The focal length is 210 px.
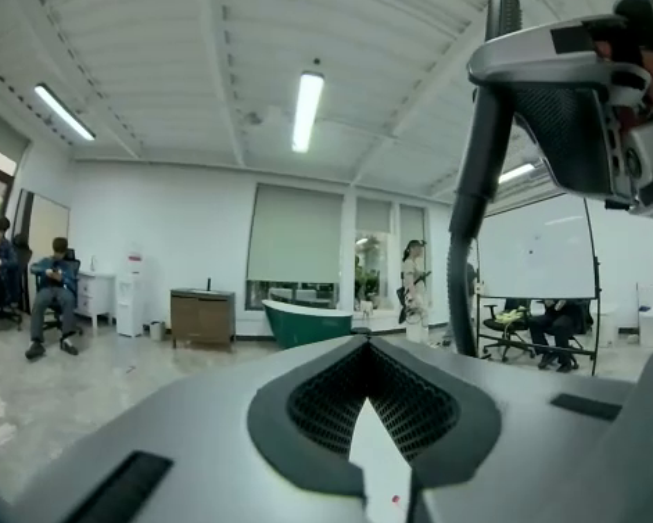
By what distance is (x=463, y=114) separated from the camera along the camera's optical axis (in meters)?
1.656

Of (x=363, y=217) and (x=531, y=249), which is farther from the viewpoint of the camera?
(x=363, y=217)

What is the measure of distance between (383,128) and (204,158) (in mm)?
2736

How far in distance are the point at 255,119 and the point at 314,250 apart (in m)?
2.174

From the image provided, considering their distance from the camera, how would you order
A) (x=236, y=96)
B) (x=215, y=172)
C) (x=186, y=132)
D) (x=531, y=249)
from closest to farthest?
1. (x=531, y=249)
2. (x=236, y=96)
3. (x=186, y=132)
4. (x=215, y=172)

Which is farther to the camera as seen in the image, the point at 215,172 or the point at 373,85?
the point at 215,172

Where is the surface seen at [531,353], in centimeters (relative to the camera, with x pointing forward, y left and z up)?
(171.3, -236.4, -120.8)

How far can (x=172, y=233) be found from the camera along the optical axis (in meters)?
2.983

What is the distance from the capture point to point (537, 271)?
1.254 metres

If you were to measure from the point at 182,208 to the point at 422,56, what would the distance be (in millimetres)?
3708

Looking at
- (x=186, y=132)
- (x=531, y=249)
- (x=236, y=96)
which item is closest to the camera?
(x=531, y=249)

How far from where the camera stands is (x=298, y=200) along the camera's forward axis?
11.399 ft

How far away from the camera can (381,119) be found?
2.024m

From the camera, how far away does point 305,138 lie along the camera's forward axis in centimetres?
205.2

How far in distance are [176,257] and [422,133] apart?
154.32 inches

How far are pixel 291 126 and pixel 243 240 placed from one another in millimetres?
1831

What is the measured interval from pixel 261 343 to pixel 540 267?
346.6 cm

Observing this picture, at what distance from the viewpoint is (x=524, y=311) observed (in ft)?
5.938

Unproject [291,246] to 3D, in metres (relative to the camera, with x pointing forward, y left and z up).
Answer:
(3.430, 0.568, 0.243)

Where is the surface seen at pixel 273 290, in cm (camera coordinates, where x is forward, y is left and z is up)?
(337.4, 84.1, -46.9)

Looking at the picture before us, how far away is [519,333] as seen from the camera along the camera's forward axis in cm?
212.7

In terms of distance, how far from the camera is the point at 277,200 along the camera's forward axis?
3398mm

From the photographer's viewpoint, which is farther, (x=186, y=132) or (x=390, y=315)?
(x=390, y=315)
